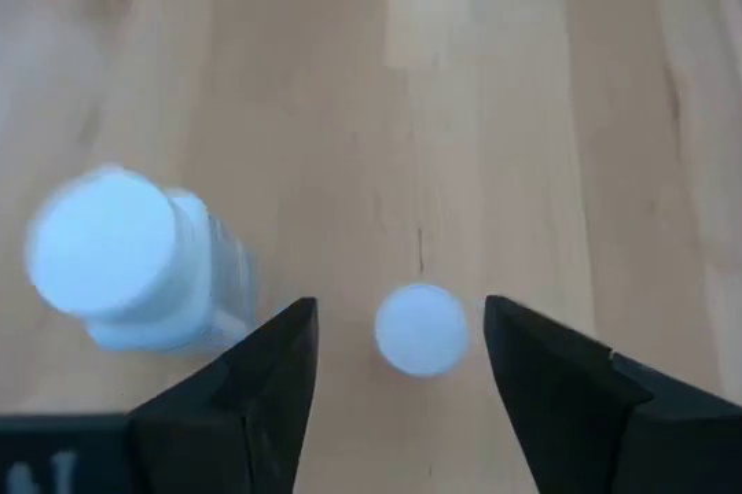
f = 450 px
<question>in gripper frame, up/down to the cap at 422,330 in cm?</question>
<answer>1.1 cm down</answer>
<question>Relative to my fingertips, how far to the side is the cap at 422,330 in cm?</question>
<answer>0.5 cm right</answer>
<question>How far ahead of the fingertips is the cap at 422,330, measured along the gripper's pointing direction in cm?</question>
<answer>1.3 cm</answer>
